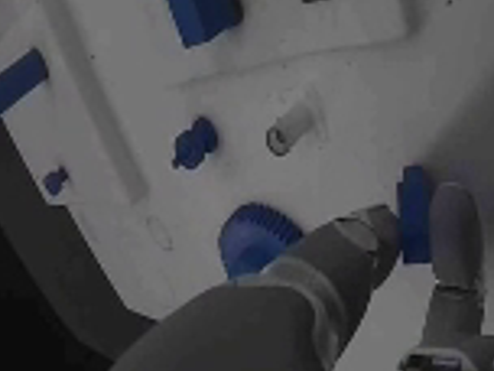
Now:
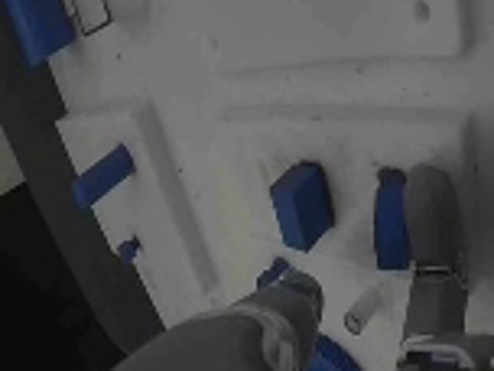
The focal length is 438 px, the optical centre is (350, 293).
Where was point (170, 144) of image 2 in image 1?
[81, 30]
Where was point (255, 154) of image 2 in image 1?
out of view
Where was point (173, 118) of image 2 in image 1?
out of view
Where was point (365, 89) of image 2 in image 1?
out of view
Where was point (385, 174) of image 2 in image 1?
out of view
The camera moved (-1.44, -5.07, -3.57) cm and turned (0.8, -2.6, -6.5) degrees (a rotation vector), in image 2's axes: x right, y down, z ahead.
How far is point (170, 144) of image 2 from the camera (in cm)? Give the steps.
Match in image 1: (81, 30)
Lens distortion: too large to triangulate
Depth ≈ 22.2 cm
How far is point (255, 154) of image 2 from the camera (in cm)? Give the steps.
Match in image 1: out of view, so can't triangulate
Depth ≈ 17.0 cm
